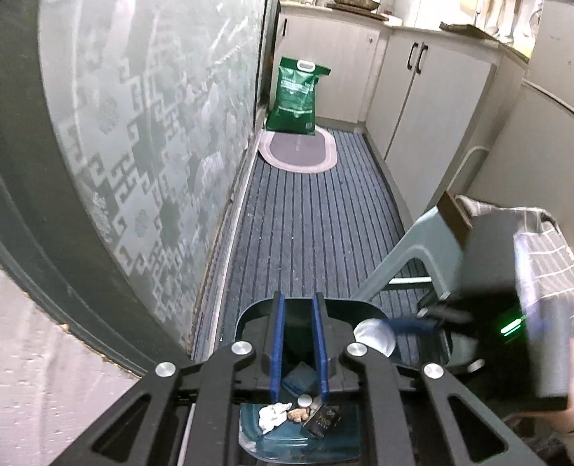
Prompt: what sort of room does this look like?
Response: a kitchen

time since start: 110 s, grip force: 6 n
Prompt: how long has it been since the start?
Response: 110 s

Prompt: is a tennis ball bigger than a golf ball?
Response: yes, a tennis ball is bigger than a golf ball.

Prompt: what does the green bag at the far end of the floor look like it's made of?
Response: shiny plastic or foil

Prompt: Give the 3D distance separating the spot near (321,419) and the spot at pixel (248,47). (in metres) Tell me briefly.
Response: Around 0.926m, point to point.

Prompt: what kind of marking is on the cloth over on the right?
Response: a grid of dark lines

